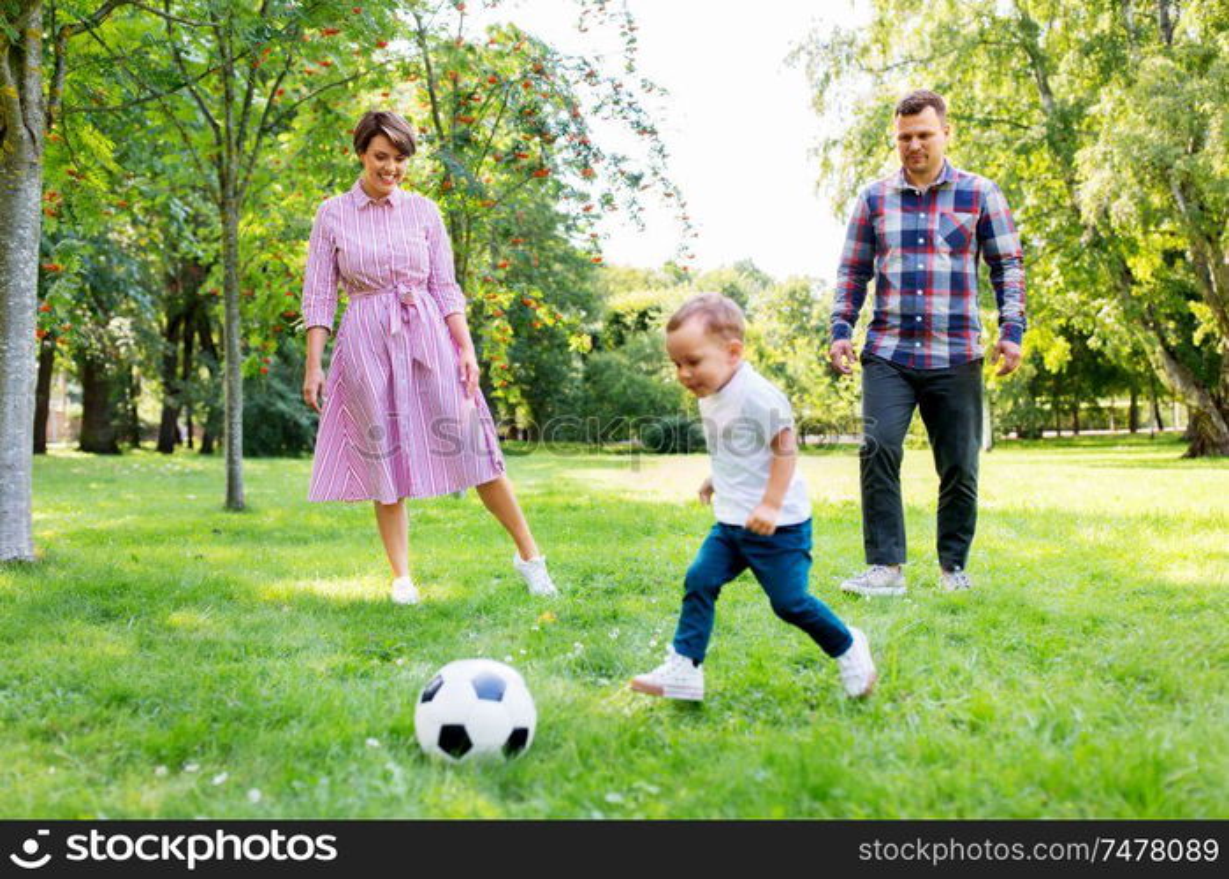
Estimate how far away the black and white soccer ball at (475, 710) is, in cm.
249.4
